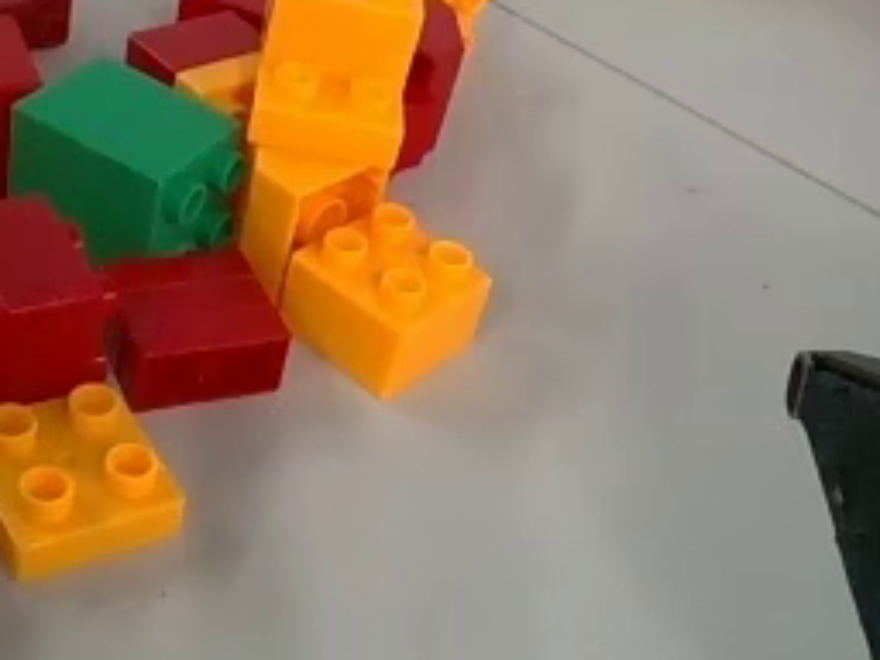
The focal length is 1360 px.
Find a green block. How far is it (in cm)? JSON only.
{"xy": [125, 152], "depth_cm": 27.1}
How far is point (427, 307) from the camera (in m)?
0.278
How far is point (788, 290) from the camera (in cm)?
33.7
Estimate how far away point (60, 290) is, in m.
0.239
